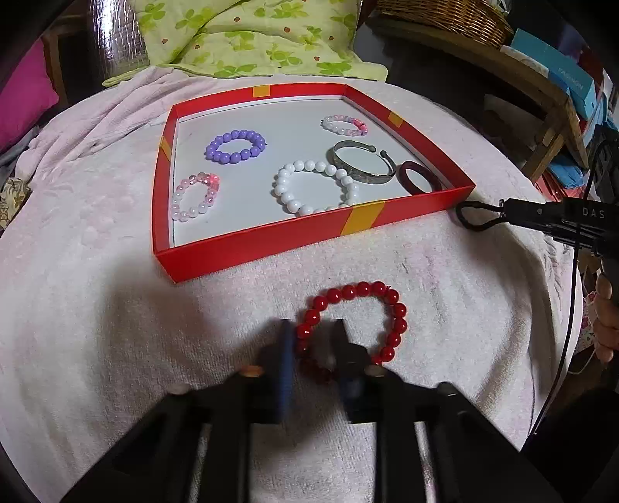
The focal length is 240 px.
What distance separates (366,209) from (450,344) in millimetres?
102

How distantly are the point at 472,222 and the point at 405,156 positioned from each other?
10.4 cm

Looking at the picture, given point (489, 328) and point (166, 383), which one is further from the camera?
point (489, 328)

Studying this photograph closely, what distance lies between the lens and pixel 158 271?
0.135m

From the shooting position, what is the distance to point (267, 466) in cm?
8.5

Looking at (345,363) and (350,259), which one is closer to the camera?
(345,363)

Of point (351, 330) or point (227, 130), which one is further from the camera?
point (227, 130)

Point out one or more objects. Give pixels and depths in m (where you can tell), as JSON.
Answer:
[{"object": "pink blanket", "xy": [116, 310], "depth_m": 0.115}, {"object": "red bead bracelet", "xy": [391, 310]}, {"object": "red tray", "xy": [252, 240], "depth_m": 0.126}]

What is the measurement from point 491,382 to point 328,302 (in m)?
0.130

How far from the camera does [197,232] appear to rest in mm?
148

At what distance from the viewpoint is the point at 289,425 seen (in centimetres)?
9.9

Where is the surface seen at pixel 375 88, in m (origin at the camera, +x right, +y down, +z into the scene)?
(0.160, -0.433, 0.444)

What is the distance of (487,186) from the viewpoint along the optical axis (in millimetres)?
250

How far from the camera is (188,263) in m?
0.119

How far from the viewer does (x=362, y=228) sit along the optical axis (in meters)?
0.159

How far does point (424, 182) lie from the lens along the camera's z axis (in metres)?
0.208

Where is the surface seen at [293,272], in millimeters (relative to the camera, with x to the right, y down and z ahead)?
(-10, 4, 143)

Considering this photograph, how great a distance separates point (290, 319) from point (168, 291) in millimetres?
78
